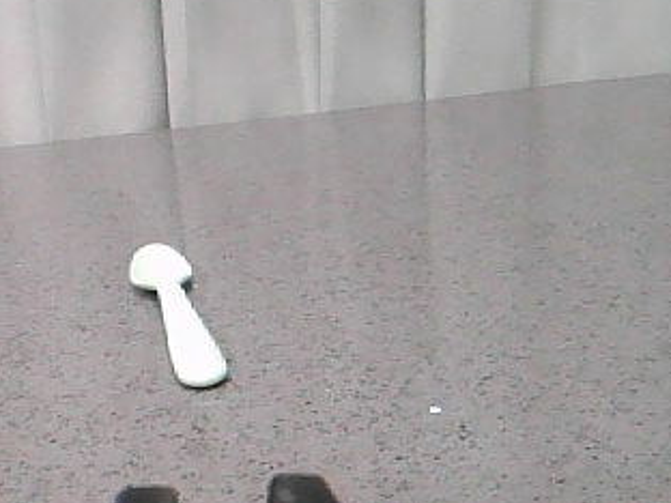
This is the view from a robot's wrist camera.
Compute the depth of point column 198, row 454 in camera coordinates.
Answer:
392 millimeters
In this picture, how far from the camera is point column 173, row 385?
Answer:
446 millimeters
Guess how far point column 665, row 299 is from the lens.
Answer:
514 millimeters
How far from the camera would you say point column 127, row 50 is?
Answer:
905 millimeters
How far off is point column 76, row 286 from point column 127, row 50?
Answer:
393 millimeters
